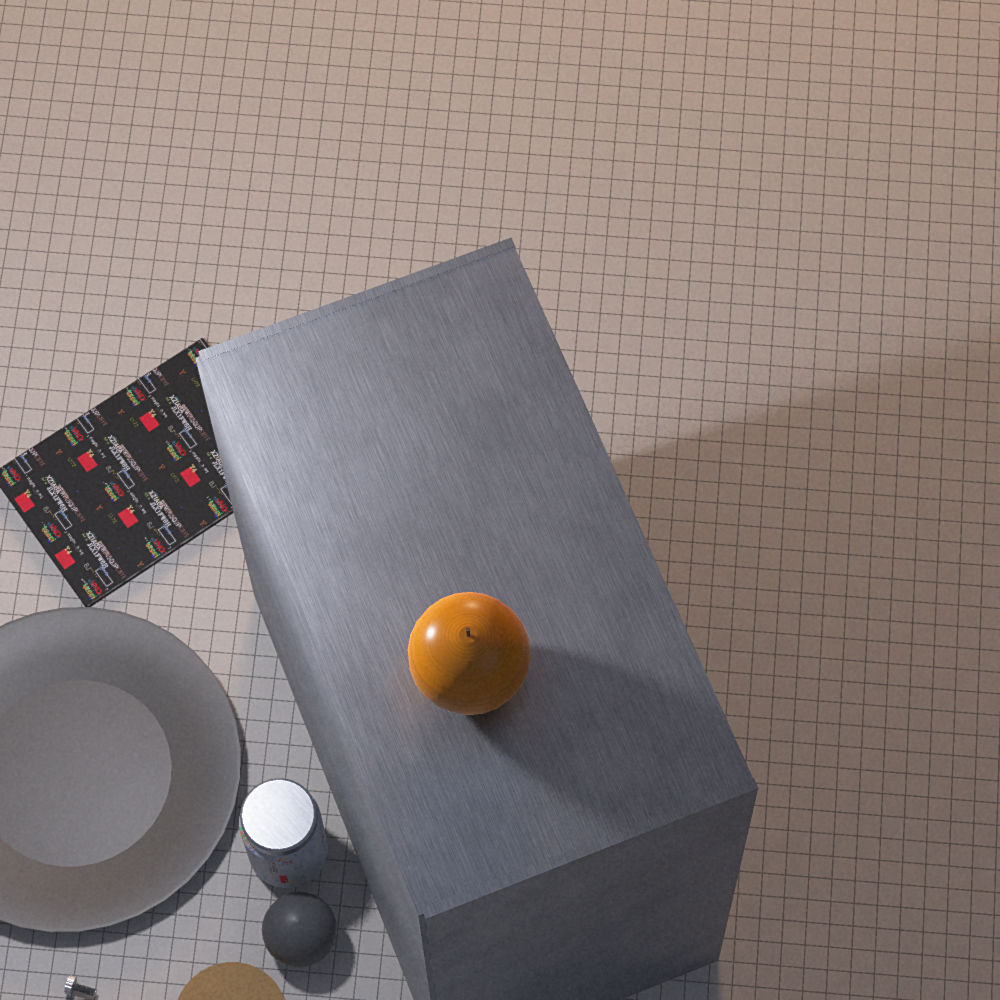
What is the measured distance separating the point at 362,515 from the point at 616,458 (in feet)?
1.779

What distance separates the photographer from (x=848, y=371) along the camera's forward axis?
99.91 inches

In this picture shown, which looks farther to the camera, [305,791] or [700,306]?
[700,306]

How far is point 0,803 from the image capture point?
7.892 ft

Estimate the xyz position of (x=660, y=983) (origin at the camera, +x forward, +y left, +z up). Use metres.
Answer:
(2.350, -0.121, -0.366)

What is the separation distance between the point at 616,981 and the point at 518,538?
17.42 inches

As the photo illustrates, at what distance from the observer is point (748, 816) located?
1987 mm

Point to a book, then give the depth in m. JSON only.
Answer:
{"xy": [124, 480], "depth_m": 2.499}

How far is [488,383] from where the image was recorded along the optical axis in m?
2.036

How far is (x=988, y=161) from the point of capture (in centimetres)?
260.8

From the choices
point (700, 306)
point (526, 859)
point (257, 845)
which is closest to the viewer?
point (526, 859)

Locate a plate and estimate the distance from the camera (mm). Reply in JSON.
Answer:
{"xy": [106, 767], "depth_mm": 2415}

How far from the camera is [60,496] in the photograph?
2.494m

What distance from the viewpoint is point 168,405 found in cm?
252.3

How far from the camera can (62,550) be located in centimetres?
247.7

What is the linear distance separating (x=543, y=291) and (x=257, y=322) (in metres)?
0.237

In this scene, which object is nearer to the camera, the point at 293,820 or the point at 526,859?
the point at 526,859

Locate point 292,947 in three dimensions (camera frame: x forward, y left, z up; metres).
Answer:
(2.314, 0.155, -0.333)

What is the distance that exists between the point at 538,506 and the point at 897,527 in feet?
1.855
